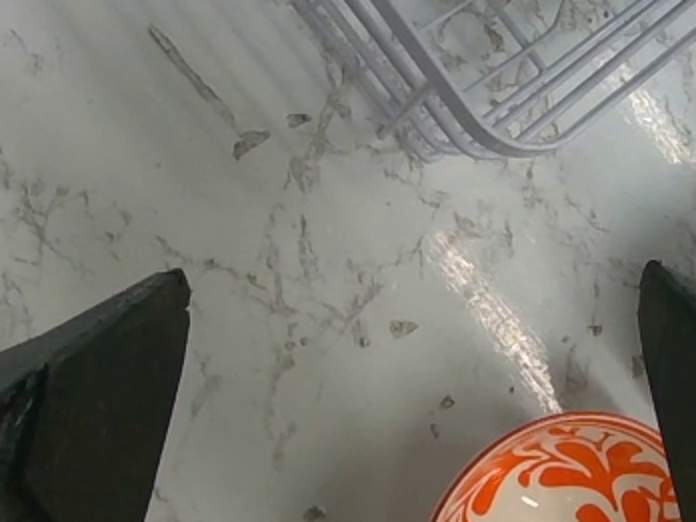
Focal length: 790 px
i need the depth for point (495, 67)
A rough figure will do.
322 millimetres
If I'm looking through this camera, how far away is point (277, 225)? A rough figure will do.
300 millimetres
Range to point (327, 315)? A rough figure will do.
301 millimetres
